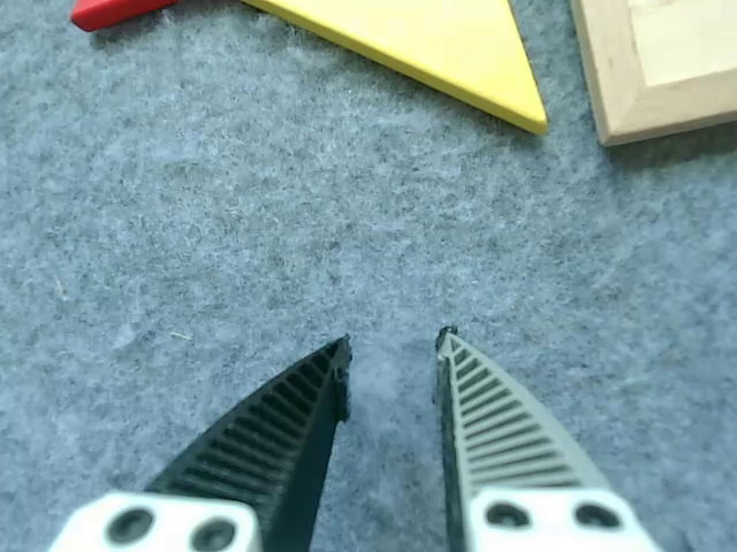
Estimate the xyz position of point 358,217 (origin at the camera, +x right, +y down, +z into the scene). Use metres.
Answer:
(-0.002, -0.015, 0.136)

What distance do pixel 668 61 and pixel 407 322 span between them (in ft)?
0.283

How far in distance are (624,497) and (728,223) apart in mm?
67

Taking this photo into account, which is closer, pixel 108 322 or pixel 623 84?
pixel 623 84

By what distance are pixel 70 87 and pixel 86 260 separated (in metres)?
0.052

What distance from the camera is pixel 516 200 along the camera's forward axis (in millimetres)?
129

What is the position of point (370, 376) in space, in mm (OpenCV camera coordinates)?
(1, 26, 134)

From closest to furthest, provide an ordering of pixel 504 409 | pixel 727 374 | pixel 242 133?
pixel 504 409 → pixel 727 374 → pixel 242 133

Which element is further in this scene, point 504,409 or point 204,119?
point 204,119

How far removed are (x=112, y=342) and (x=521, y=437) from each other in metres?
0.115

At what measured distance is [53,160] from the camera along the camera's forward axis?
15.4 cm

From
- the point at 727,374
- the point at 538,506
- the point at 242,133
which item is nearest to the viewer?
the point at 538,506

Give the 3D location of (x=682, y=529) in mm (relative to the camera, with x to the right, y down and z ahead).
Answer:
(72, 58, 119)

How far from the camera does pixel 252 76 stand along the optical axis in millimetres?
143

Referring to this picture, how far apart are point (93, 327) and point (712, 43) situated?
0.173m

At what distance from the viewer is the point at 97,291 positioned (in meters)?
0.149

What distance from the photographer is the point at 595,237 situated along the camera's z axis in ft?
0.409

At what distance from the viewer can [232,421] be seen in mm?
97

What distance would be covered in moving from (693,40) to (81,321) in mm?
173

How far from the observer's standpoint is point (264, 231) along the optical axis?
0.461 ft

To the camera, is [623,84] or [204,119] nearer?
[623,84]

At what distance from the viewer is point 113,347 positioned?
148 mm

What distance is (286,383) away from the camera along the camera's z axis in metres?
0.109
